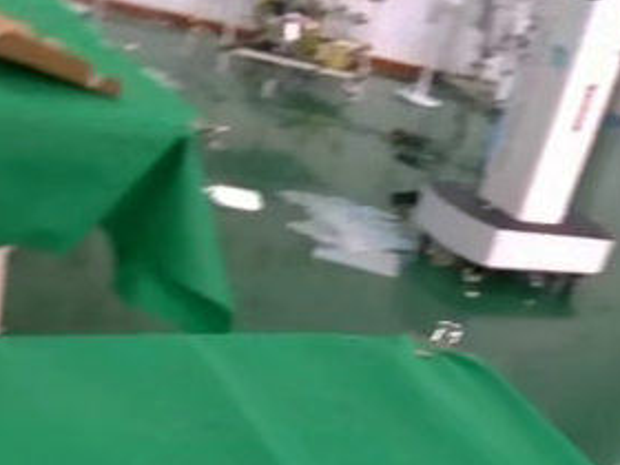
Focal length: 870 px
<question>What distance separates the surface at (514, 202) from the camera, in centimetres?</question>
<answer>301.3 centimetres.</answer>
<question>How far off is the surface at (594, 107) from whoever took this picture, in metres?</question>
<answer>2.909 metres.</answer>
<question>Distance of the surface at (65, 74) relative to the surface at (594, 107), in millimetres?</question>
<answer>2013 millimetres.</answer>
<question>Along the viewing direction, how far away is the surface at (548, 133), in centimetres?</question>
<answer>288.3 centimetres.</answer>
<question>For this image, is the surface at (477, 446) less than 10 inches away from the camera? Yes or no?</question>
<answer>No.</answer>
